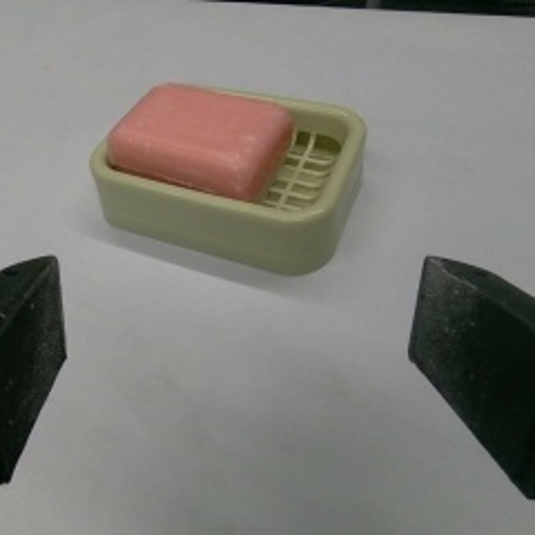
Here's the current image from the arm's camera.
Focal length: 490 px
> What's the real length of the pink soap bar, longest dimension in centimeters?
Estimated 7.7 cm.
